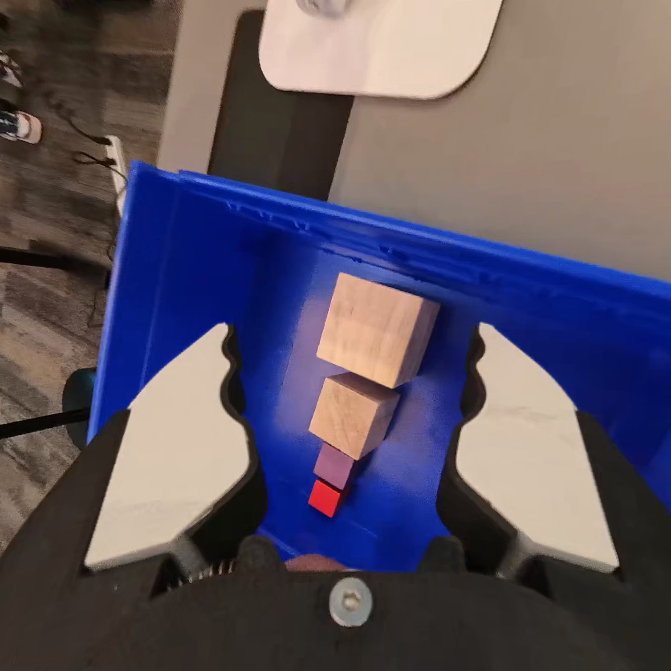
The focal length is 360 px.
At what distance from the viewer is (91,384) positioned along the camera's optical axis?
149.1 cm

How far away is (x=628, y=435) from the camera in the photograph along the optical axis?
171 mm

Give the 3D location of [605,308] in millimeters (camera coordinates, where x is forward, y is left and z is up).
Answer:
(138, -108, 10)

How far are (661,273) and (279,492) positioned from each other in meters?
0.28

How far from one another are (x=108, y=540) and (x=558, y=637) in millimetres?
68

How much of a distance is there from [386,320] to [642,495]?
13.7cm

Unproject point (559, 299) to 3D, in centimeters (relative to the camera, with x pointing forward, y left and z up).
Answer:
(15.1, -9.8, 1.5)

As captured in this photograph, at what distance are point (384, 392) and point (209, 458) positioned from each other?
165mm

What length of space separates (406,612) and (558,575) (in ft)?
0.09

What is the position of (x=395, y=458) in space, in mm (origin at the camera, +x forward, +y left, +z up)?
(245, -43, -87)

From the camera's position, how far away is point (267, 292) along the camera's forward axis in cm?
28.9

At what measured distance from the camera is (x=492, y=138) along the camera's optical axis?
213 mm

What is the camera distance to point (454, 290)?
22.1 centimetres

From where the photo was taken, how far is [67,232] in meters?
1.66

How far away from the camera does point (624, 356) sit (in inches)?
7.16

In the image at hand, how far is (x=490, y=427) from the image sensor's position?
0.08 meters

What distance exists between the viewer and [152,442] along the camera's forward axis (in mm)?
78
